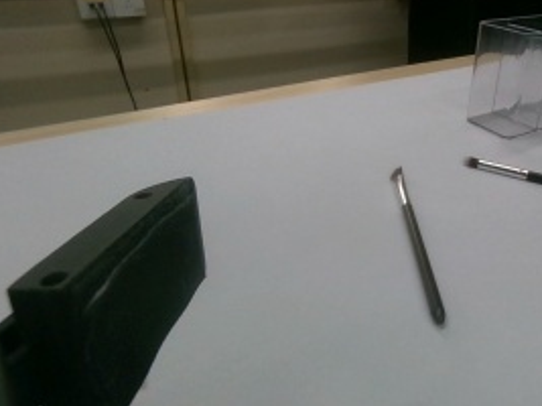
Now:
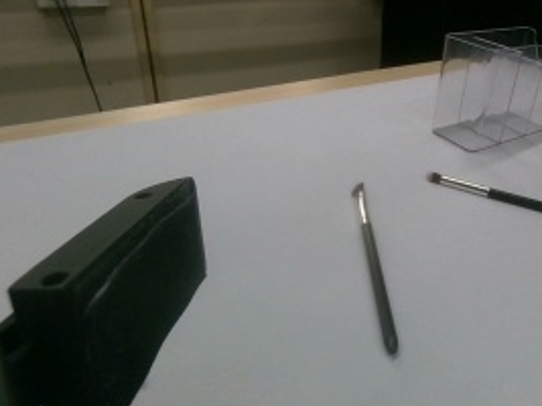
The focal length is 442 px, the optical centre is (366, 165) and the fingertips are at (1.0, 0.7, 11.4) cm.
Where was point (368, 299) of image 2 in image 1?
[411, 274]
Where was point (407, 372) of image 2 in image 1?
[454, 342]
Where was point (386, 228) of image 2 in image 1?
[427, 209]
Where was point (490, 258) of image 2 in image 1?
[532, 237]
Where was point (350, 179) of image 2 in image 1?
[387, 165]
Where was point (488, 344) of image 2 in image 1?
[535, 316]
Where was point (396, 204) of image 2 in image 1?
[435, 187]
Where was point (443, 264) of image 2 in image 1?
[485, 242]
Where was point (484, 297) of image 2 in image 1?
[528, 273]
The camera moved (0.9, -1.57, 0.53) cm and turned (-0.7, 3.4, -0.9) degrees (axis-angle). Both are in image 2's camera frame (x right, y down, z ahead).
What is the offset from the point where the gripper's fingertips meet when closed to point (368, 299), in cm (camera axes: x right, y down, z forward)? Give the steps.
Same point in image 1: (411, 274)
Lens distortion: small
Without the rotation = (411, 274) rotated by (0.7, -3.4, 0.9) degrees = (383, 268)
Shift in y = 268 − 299 = -31 px
Pixels from centre = 268 − 165 = 103 px
Depth = (focal length × move down − pixels from centre × move ahead) / shift = (442 × (-1.57) − 103 × 0.53) / (-31) = (-693.94 − 54.59) / (-31) = -748.53 / (-31) = 24.1 cm
Right of the camera = (x − centre x) × depth / focal length = (368 − 366) × 24.1 / 442 = 0.1 cm
Down from the camera = (y − centre y) × depth / focal length = (299 − 165) × 24.1 / 442 = 7.3 cm
Offset = (right, down, depth) − fingertips = (0.1, 7.3, 24.1) − (1.0, 0.7, 11.4) = (-0.9, 6.6, 12.7) cm
Would the fingertips close on that exact spot? no
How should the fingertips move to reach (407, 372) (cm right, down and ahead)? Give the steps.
Same point in image 1: (454, 342)
Lens distortion: small
Without the rotation = (454, 342) rotated by (0.7, -3.4, 0.9) degrees = (424, 335)
Shift in y = 335 − 372 = -37 px
Pixels from centre = 335 − 165 = 170 px
Depth = (focal length × move down − pixels from centre × move ahead) / shift = (442 × (-1.57) − 170 × 0.53) / (-37) = (-693.94 − 90.1) / (-37) = -784.04 / (-37) = 21.2 cm
Right of the camera = (x − centre x) × depth / focal length = (407 − 366) × 21.2 / 442 = 2.0 cm
Down from the camera = (y − centre y) × depth / focal length = (372 − 165) × 21.2 / 442 = 9.9 cm
Offset = (right, down, depth) − fingertips = (2.0, 9.9, 21.2) − (1.0, 0.7, 11.4) = (1.0, 9.2, 9.8) cm
Would the fingertips close on that exact spot? no
